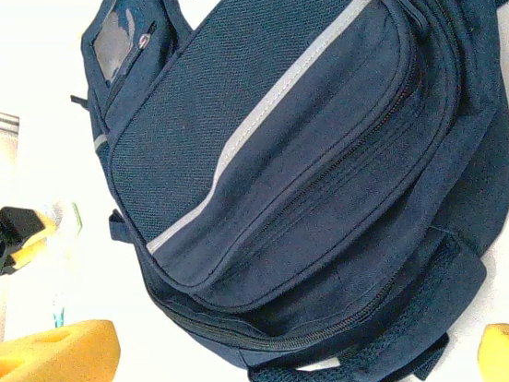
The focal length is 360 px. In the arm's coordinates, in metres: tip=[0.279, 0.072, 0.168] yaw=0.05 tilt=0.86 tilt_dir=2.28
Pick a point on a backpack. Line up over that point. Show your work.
Backpack: pixel (304, 154)
Where the gripper would land: (419, 309)
Error right in the image ~ -0.051 m
Error up in the image ~ 0.082 m
Image right, in the arm's axes = (cos(yaw), sin(yaw)) = (cos(0.05), sin(0.05)) = (0.999, 0.050)
Image up, in the arm's axes = (-sin(yaw), cos(yaw)) = (-0.050, 0.999)
Move = error right * image right + error up * image up = -0.051 * (0.999, 0.050) + 0.082 * (-0.050, 0.999) = (-0.055, 0.079) m
New position = tip + move = (0.279, 0.072) + (-0.055, 0.079) = (0.224, 0.151) m
Distance to move = sqrt((-0.055)**2 + 0.079**2) = 0.096 m
Lined up before the move (within 0.02 m)? 0.096 >= 0.02, so no
